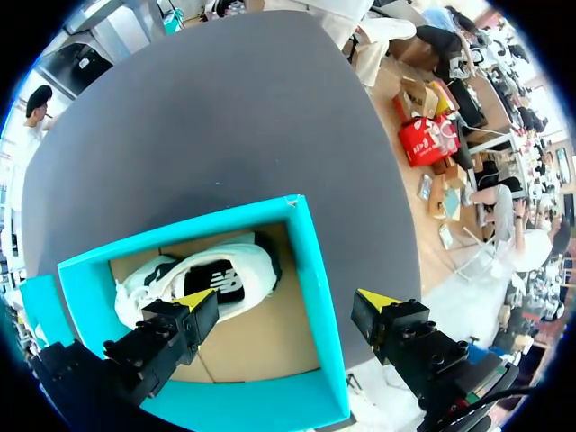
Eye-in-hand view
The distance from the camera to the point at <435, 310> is 44 inches.
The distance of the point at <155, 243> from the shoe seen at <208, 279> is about 3 inches.
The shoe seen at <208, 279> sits 9 inches from the camera.
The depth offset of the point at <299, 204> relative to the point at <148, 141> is -5 inches.
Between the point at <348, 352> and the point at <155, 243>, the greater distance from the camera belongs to the point at <348, 352>.
